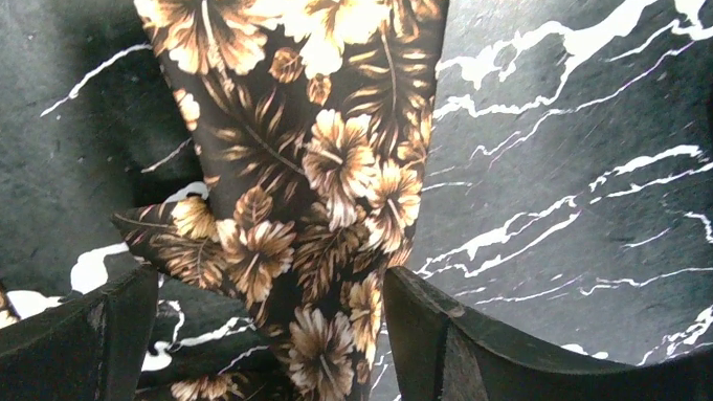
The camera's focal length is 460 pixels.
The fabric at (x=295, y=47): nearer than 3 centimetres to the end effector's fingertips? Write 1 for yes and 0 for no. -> 0
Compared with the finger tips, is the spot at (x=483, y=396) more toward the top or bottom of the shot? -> bottom
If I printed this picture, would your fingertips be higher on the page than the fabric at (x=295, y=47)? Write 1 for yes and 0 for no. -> 0
